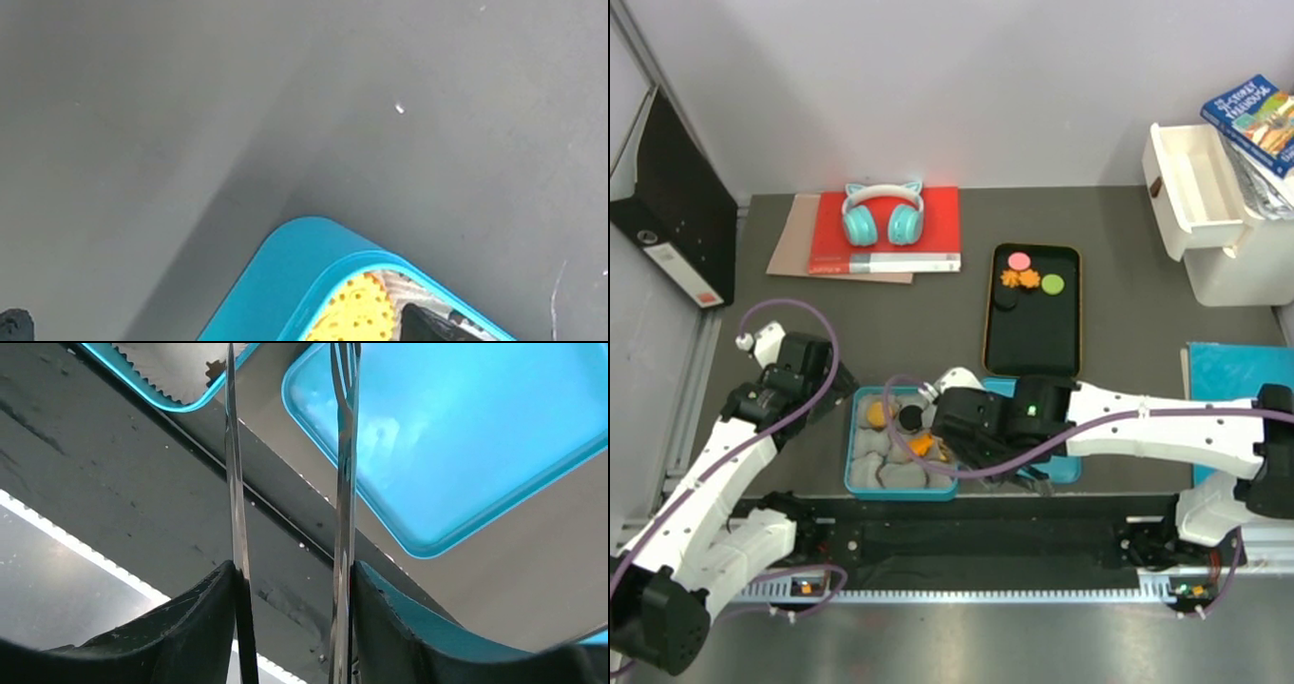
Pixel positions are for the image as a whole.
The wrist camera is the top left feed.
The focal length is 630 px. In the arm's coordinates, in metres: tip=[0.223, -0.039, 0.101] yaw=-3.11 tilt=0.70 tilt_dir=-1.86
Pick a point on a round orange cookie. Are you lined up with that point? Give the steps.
Round orange cookie: at (345, 330)
Spot straight below the gripper: (155, 244)
Gap right in the image ≈ 0.070 m
Gap up in the image ≈ -0.035 m
Image right, in the arm's axes = (cos(yaw), sin(yaw)) = (cos(-3.11), sin(-3.11)) = (-1.000, -0.032)
Image up, in the arm's axes = (-sin(yaw), cos(yaw)) = (0.032, -1.000)
Move = gap right * image right + gap up * image up = 0.070 * (-1.000, -0.032) + (-0.035) * (0.032, -1.000) = (-0.071, 0.033) m
New position = tip + move = (0.223, -0.039) + (-0.071, 0.033) = (0.152, -0.006) m
Distance to move = sqrt((-0.071)^2 + 0.033^2) = 0.078 m
Lined up (within 0.02 m)? 0.078 >= 0.02, so no
